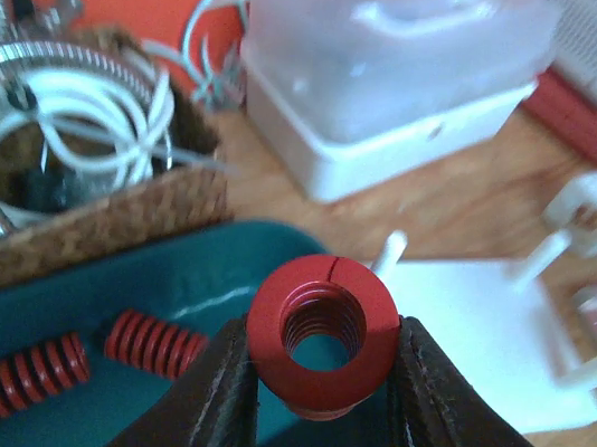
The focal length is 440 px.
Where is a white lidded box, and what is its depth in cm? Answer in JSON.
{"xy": [391, 79], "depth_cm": 30.9}
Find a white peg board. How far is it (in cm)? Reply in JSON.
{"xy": [481, 349], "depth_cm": 29.7}
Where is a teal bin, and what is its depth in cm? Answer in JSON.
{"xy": [180, 282], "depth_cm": 27.0}
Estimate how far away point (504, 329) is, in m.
0.310
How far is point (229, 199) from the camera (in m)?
0.364
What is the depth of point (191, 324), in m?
0.283
